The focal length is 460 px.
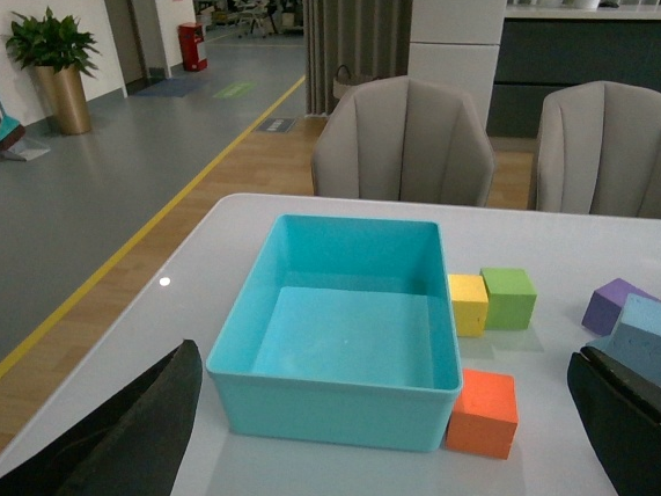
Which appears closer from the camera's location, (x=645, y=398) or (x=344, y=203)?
(x=645, y=398)

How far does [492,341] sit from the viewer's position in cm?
58.7

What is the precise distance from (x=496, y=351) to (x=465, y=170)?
53.9 centimetres

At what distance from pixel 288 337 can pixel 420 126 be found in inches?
24.50

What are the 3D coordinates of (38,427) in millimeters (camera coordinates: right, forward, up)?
(-311, 488, -191)

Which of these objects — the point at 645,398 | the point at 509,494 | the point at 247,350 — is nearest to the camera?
the point at 645,398

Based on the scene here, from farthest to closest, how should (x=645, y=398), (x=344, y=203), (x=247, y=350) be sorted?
(x=344, y=203)
(x=247, y=350)
(x=645, y=398)

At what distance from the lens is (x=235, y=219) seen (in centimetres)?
92.5

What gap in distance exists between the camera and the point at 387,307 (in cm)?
64.6

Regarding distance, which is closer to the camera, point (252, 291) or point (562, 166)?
point (252, 291)

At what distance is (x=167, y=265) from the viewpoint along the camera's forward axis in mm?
769

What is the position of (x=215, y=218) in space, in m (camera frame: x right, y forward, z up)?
(-0.227, 0.924, 0.058)

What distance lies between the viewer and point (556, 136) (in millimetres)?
996

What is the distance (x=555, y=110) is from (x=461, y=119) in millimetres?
209

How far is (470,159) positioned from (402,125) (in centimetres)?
16.7

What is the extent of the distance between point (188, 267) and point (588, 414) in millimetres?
732

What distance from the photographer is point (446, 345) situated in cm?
47.5

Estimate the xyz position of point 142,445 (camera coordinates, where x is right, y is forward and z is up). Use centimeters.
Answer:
(-3.1, 7.6, -3.3)

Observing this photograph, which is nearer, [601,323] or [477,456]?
[477,456]

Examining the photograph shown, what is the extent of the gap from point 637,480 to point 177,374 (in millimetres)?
85

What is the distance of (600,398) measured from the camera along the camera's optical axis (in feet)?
0.287

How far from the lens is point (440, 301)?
0.539 metres

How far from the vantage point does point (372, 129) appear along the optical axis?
1033 mm
